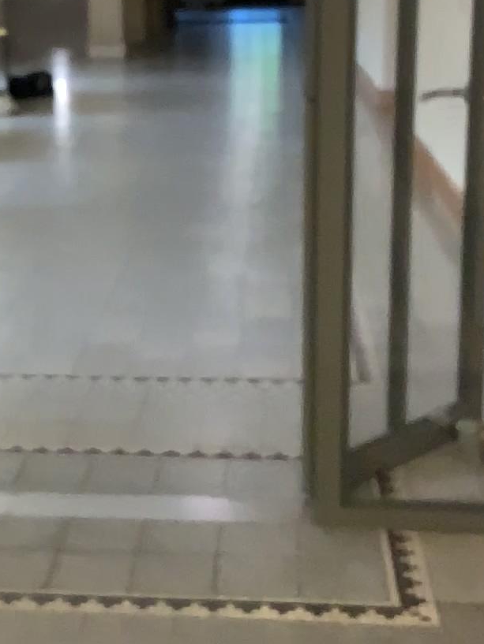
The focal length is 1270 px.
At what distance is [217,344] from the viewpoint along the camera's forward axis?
483 cm

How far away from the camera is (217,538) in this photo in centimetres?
333

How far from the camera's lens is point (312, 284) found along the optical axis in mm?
3315

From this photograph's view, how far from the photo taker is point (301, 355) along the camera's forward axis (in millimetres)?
3418

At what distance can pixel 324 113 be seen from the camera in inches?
125

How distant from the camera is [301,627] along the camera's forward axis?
2.91 metres

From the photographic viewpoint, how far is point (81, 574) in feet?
10.3
